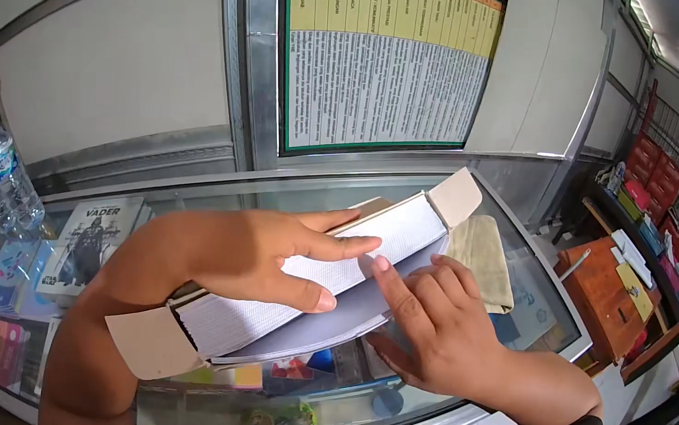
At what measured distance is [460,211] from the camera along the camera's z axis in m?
0.256

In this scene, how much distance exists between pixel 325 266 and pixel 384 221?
7.1cm

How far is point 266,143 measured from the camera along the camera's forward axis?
1013 mm

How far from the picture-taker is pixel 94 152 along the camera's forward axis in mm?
852

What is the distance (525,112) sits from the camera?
4.051 feet

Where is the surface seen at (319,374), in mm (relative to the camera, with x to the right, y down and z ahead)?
(-22, 230, 355)

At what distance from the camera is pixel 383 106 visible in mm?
1078

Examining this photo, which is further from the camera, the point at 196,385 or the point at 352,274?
the point at 196,385

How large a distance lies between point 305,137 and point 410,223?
913 mm

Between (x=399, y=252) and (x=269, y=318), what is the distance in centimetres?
11.9

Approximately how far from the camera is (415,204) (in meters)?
0.259

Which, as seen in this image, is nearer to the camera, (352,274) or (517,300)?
(352,274)

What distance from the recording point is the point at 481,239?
0.373m

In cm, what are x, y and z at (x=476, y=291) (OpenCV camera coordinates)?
(10.9, 6.0, 19.8)

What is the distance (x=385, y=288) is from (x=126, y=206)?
444 millimetres

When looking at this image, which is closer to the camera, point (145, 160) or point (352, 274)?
point (352, 274)

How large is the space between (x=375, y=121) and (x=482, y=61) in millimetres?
579

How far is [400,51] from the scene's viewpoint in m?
0.923

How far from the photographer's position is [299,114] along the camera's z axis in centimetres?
100.5

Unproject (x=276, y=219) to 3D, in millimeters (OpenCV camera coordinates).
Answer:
(-39, 4, 172)

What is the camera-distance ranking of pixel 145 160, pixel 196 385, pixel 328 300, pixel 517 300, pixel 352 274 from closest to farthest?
pixel 328 300 → pixel 352 274 → pixel 196 385 → pixel 517 300 → pixel 145 160

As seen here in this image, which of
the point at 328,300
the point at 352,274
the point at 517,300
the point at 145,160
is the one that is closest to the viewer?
the point at 328,300

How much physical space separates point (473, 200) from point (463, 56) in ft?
3.430
